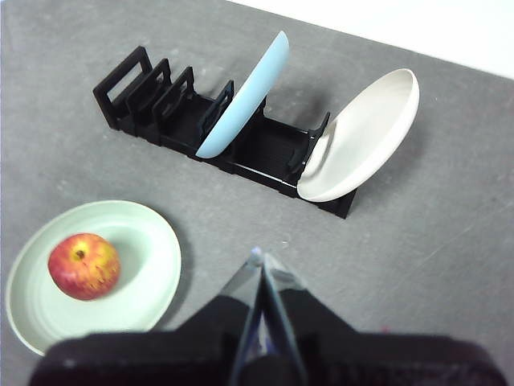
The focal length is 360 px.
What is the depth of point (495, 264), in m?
0.472
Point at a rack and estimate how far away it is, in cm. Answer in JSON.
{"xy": [185, 121], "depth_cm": 59.6}
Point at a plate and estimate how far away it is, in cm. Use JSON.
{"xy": [145, 257], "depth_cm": 46.3}
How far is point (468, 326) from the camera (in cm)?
43.1
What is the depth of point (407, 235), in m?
0.494
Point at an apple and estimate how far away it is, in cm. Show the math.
Pixel: (84, 266)
Edge pixels: (64, 240), (107, 293)
Span in pixels = √((107 - 64)² + (293 - 240)²) = 68 px
Physical span ≈ 7.6 cm
Depth = focal length × physical span / span in pixels = 360 × 7.6 / 68 = 40.2 cm
